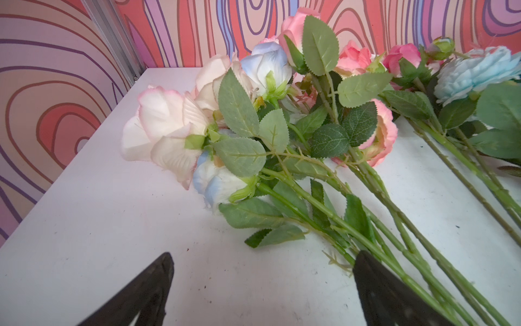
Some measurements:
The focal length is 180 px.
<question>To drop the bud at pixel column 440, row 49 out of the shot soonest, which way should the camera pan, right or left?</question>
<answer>left</answer>
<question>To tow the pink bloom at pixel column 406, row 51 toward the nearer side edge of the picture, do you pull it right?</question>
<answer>yes</answer>
